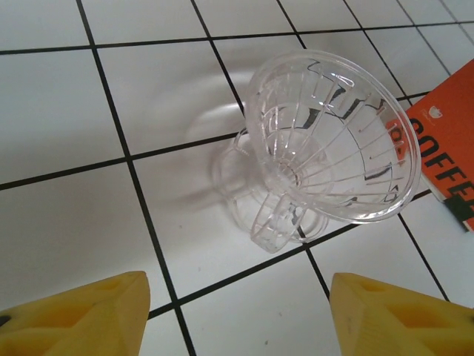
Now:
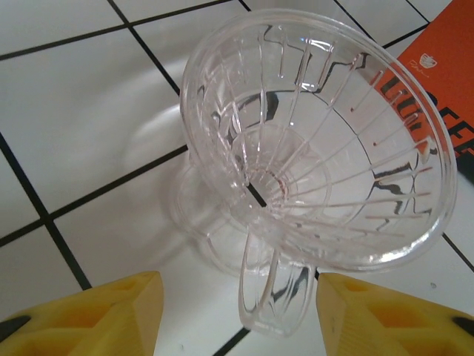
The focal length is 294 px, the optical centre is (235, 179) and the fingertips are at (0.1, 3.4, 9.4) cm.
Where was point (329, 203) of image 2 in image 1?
[329, 193]
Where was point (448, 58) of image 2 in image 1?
[451, 114]
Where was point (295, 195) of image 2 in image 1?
[306, 186]
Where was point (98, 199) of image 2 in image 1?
[164, 154]
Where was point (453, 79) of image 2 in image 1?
[452, 131]
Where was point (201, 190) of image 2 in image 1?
[238, 167]
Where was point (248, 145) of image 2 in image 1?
[279, 142]
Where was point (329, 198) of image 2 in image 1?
[331, 190]
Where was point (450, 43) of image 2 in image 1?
[453, 102]
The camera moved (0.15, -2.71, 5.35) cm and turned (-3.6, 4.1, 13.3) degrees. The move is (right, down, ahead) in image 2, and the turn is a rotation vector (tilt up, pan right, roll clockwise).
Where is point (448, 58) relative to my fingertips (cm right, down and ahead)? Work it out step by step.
In image 1: (451, 114)
Lens distortion: small
Without the rotation = (451, 114) rotated by (3.6, -4.1, -13.3) degrees = (402, 53)
Shift in x = 402 - 448 = -46 px
Pixels from centre = 402 - 235 = 167 px
Depth = (focal length × move right - pixels from centre × move ahead) / shift = (294 × 0.15 - 167 × 5.35) / (-46) = (44.1 - 893.45) / (-46) = -849.35 / (-46) = 18.5 cm
Right of the camera ≈ 13.6 cm
Down from the camera ≈ -7.7 cm
Offset = (right, down, depth) - fingertips = (13.6, -7.7, 18.5) - (0.1, 3.4, 9.4) = (13.5, -11.1, 9.1) cm
Between the fingers? no
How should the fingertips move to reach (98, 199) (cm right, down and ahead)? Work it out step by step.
In image 1: (164, 154)
Lens distortion: small
Without the rotation = (164, 154) rotated by (3.6, -4.1, -13.3) degrees = (135, 155)
Shift in y = 155 - 199 = -44 px
Pixels from centre = 155 - 179 = -24 px
Depth = (focal length × move down - pixels from centre × move ahead) / shift = (294 × (-2.71) - (-24) × 5.35) / (-44) = (-796.74 - (-128.4)) / (-44) = -668.34 / (-44) = 15.2 cm
Right of the camera = (x - centre x) × depth / focal length = (98 - 235) × 15.2 / 294 = -7.1 cm
Down from the camera = (y - centre y) × depth / focal length = (199 - 179) × 15.2 / 294 = 1.0 cm
Offset = (right, down, depth) - fingertips = (-7.1, 1.0, 15.2) - (0.1, 3.4, 9.4) = (-7.2, -2.4, 5.8) cm
Between the fingers? no
